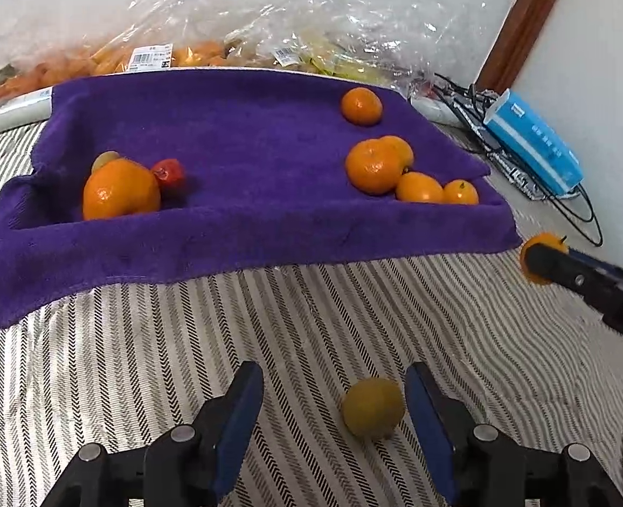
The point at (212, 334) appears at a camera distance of 6 in.
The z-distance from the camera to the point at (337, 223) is 7 in.
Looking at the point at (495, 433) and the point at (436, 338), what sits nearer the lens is the point at (495, 433).
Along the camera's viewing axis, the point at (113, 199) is 5 in out.
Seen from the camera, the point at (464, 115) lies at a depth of 15 in.
